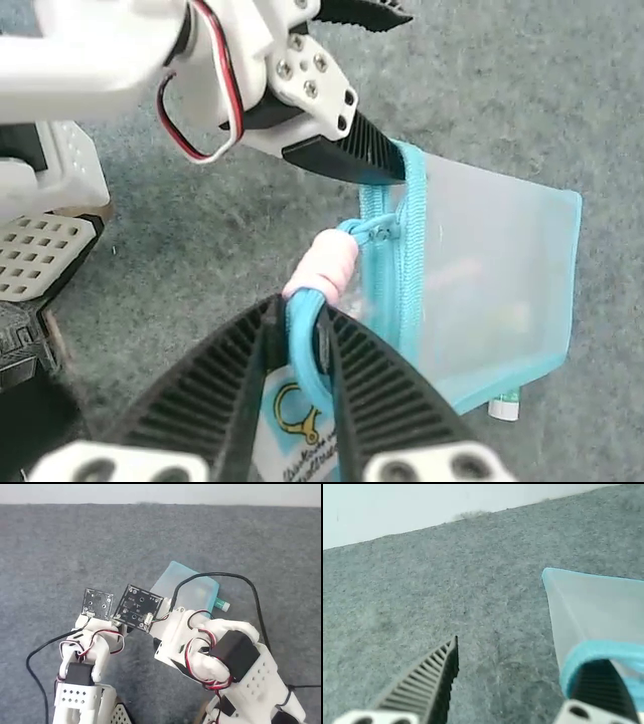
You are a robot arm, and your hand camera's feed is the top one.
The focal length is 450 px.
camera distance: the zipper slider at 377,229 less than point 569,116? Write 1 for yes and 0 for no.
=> 1
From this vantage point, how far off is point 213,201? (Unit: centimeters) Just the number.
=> 29.6
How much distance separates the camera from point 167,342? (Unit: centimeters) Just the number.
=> 28.5
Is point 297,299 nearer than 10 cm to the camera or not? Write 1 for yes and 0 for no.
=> 0
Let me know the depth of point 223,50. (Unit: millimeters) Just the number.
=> 122
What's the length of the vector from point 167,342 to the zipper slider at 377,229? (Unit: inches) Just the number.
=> 6.8
